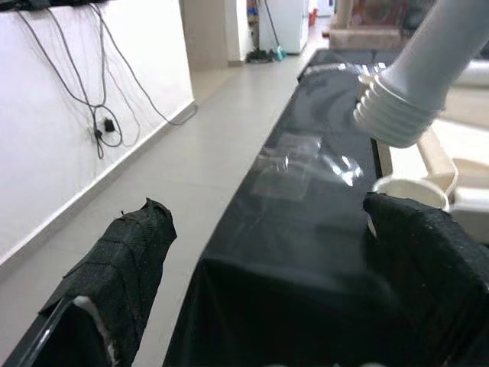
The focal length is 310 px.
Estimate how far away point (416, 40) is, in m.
0.181
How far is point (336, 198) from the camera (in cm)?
29.4
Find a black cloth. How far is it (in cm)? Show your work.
Location: (433, 267)
Endpoints: (426, 206), (426, 345)
Size in pixels = 345 − 206 = 139 px
Physical size ≈ 3.3 cm
Depth = focal length × physical size / size in pixels = 310 × 3.3 / 139 = 7.4 cm
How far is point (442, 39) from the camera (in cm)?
17.1
